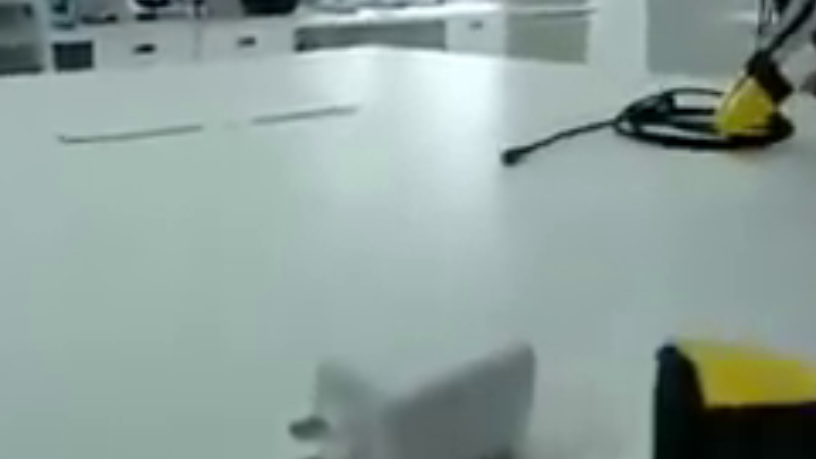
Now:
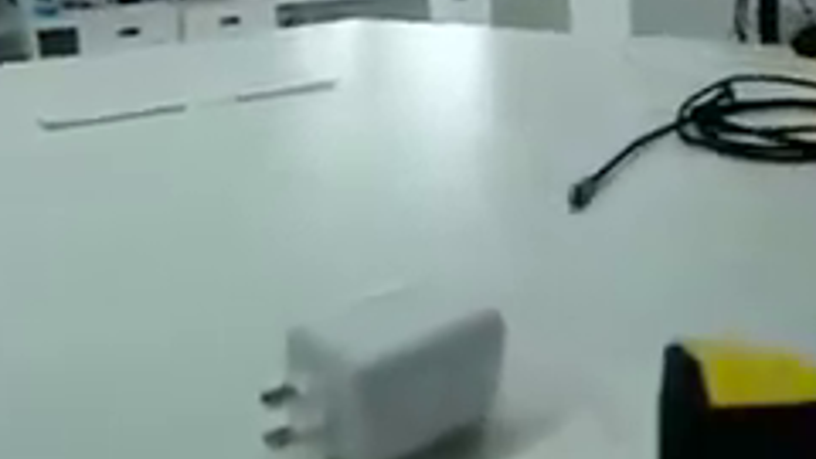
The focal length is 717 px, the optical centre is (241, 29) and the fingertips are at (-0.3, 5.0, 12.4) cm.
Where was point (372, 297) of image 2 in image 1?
[404, 328]
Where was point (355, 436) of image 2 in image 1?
out of view
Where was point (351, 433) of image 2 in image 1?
out of view
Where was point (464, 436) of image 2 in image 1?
out of view
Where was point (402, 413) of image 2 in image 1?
[430, 446]
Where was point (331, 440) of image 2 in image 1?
out of view
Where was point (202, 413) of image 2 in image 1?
[217, 436]
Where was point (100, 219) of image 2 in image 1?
[116, 237]
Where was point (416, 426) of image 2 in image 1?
out of view
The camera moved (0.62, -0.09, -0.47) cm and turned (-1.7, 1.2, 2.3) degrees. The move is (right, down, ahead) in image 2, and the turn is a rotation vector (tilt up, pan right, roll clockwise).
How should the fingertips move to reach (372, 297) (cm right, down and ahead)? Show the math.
In image 1: (404, 328)
Lens distortion: too large to triangulate
Depth ≈ 17.7 cm
Right of the camera ≈ 3.5 cm
Down from the camera ≈ 7.0 cm
From the fingertips = (right, down, depth) - fingertips = (3.5, 7.0, 17.7) - (-0.3, 5.0, 12.4) = (3.8, 2.0, 5.3) cm
If I closed now, would that point be between the fingertips? no
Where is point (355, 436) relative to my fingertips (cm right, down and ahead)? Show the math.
In image 1: out of view, so can't triangulate
Depth ≈ 14.4 cm
Right of the camera ≈ 2.6 cm
Down from the camera ≈ 9.4 cm
From the fingertips = (right, down, depth) - fingertips = (2.6, 9.4, 14.4) - (-0.3, 5.0, 12.4) = (2.9, 4.4, 2.0) cm
If I closed now, would that point be between the fingertips? no
